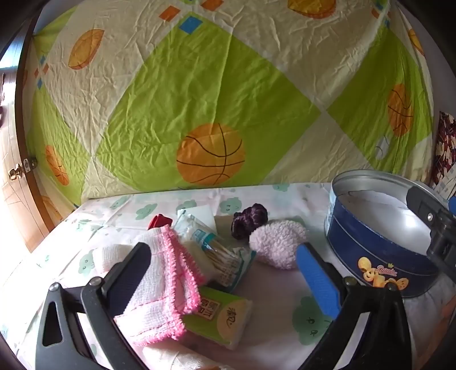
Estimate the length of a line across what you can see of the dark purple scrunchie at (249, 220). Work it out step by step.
Physical size ≈ 5.5 cm
Edges: (231, 230), (267, 213)
Size in pixels = √((267 - 231)² + (230 - 213)²) = 40 px
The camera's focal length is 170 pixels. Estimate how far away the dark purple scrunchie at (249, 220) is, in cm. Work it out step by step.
Distance from the camera = focal length · physical size / size in pixels = 170 · 5.5 / 40 = 23.4 cm
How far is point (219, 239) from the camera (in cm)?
19.8
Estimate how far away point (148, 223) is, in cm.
31.7
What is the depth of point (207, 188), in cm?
41.5
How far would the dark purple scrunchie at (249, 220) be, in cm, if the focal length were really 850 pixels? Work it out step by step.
Distance from the camera = focal length · physical size / size in pixels = 850 · 5.5 / 40 = 116.9 cm
